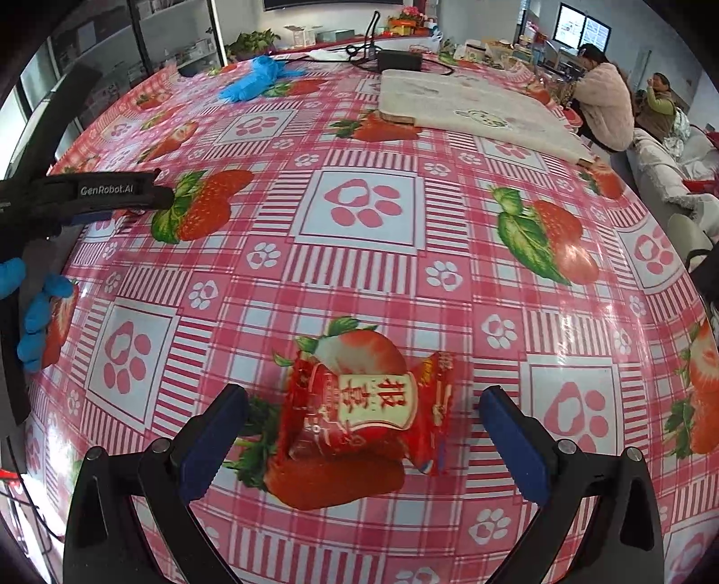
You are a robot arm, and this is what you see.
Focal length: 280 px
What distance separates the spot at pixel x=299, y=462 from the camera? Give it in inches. 3.8 inches.
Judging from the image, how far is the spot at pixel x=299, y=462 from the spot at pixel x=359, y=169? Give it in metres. 0.177 metres.
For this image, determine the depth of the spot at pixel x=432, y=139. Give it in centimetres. 20.0 centimetres.
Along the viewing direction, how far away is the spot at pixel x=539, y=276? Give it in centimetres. 13.6 centimetres.
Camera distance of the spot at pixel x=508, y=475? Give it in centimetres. 9.2 centimetres.
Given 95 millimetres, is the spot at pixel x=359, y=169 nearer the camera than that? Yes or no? No.
